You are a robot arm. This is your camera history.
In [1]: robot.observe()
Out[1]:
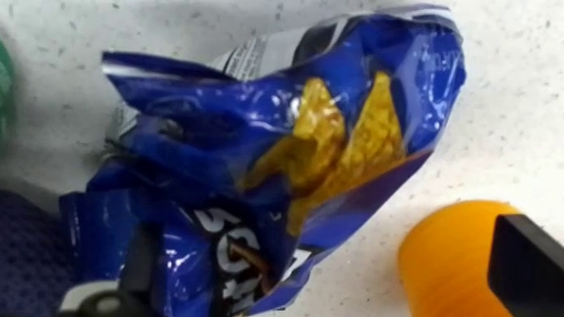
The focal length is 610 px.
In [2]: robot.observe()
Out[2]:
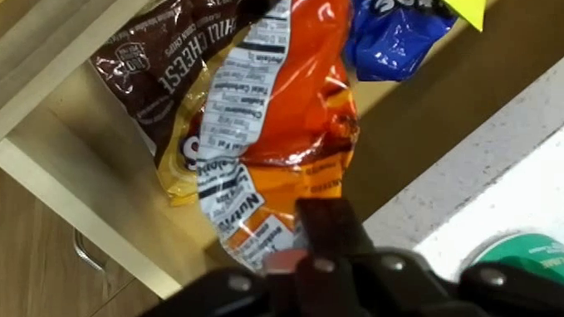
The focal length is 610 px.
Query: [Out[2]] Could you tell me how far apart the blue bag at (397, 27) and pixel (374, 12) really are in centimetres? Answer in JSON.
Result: {"result_cm": 1.5}
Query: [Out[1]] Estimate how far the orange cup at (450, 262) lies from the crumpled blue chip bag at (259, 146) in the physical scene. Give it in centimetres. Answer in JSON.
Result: {"result_cm": 11.7}
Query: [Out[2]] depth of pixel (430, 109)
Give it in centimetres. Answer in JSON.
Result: {"result_cm": 42.4}
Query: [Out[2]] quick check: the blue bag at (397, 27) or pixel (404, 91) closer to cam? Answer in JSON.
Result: {"result": "blue bag at (397, 27)"}
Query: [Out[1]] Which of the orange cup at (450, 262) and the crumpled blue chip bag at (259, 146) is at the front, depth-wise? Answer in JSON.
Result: {"result": "crumpled blue chip bag"}
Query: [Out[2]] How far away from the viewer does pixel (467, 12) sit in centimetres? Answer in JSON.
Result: {"result_cm": 29.8}
